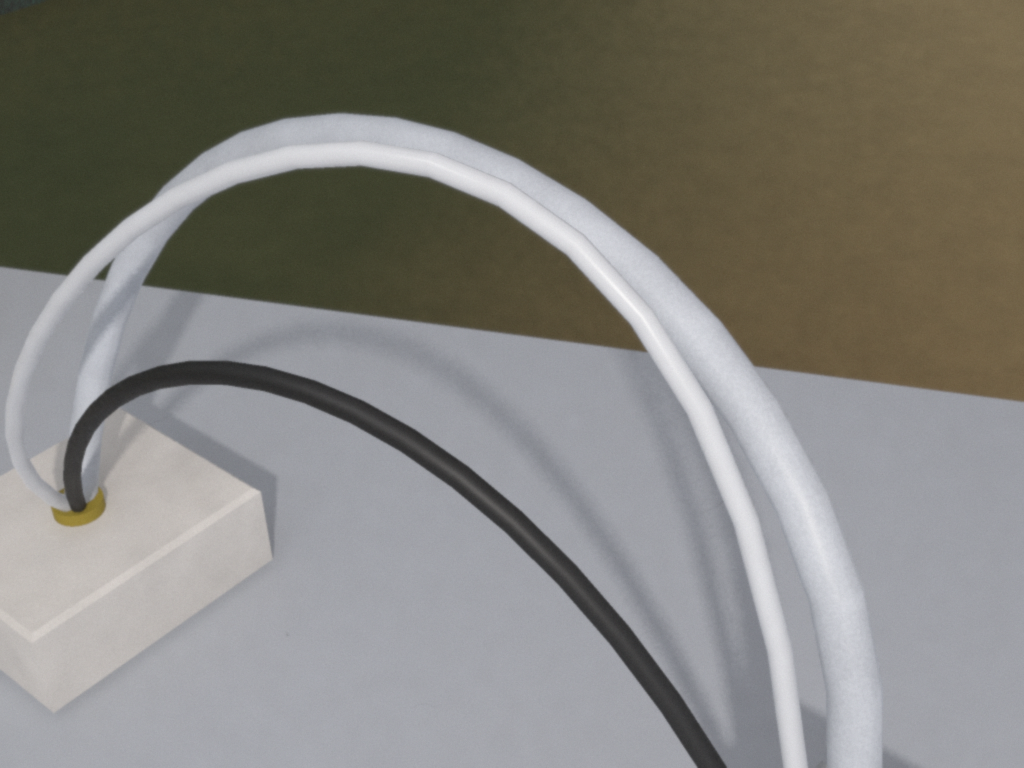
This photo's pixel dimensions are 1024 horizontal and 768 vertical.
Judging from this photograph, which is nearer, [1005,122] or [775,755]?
[775,755]

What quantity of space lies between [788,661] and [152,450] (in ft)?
1.038

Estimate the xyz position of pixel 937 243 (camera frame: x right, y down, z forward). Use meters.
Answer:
(0.678, -0.224, 2.319)

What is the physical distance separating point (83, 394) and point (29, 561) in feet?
0.203

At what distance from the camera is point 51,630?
1.601 feet

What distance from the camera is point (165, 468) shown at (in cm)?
55.4

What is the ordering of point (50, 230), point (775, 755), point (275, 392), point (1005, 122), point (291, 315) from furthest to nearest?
point (1005, 122) → point (50, 230) → point (291, 315) → point (775, 755) → point (275, 392)

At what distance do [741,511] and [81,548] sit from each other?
0.292 metres

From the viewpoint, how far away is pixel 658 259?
1.074ft

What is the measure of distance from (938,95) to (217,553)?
2.492 meters

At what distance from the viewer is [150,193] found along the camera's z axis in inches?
100.70

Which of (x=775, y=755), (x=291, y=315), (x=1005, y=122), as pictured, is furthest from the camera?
(x=1005, y=122)

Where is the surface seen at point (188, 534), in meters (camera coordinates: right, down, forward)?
(-0.116, 0.054, 0.524)

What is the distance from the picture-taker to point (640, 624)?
530 millimetres

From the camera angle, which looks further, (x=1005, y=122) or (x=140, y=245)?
(x=1005, y=122)

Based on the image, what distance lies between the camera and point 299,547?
1.874 ft

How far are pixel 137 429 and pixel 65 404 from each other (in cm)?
9.7

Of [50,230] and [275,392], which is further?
[50,230]

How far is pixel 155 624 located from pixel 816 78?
2534 millimetres

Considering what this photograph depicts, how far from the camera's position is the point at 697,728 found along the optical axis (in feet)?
1.079

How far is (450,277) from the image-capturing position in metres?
2.287

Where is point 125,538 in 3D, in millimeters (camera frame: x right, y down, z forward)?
(-139, 55, 522)

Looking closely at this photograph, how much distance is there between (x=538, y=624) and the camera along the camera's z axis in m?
0.532
